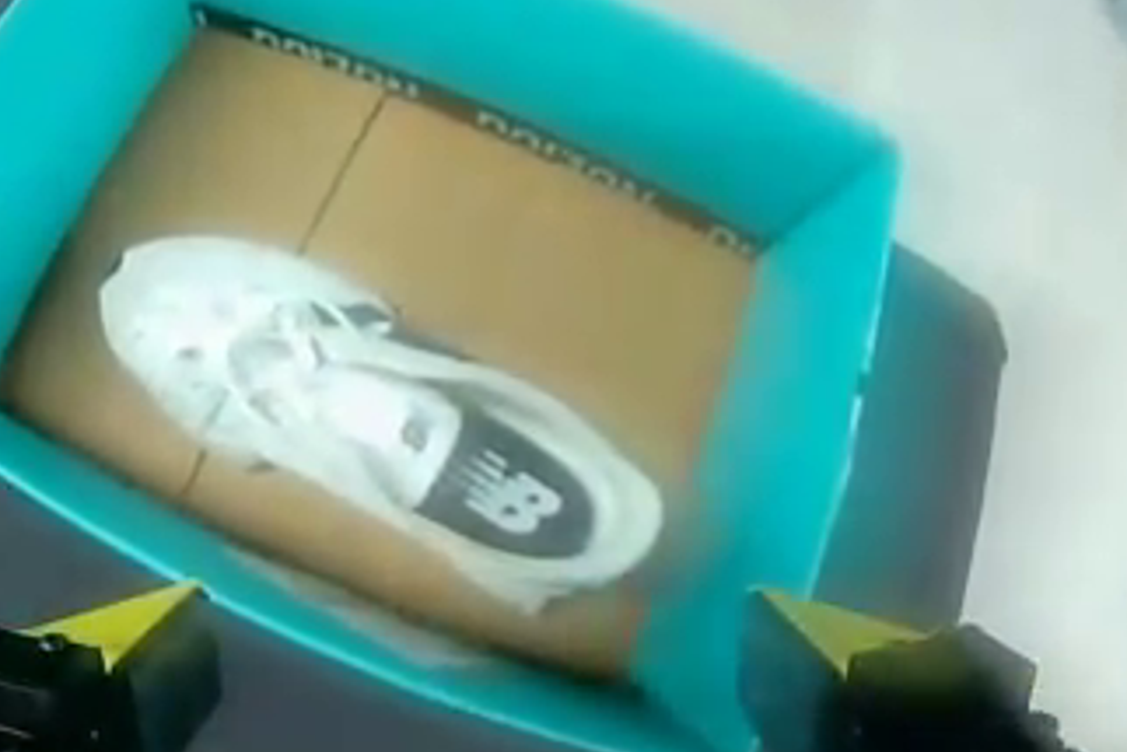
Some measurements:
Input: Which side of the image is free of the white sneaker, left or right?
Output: right
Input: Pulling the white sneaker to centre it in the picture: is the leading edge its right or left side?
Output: right
